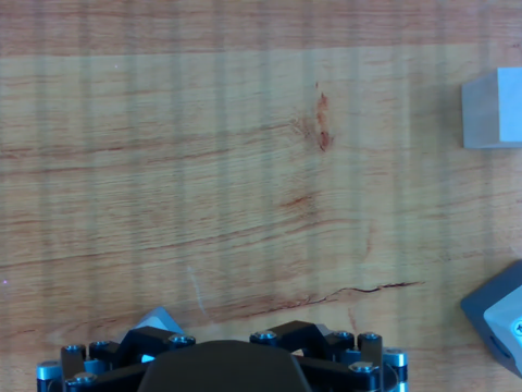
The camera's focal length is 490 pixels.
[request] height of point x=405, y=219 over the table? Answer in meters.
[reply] 0.000 m
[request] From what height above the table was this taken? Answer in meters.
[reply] 0.449 m
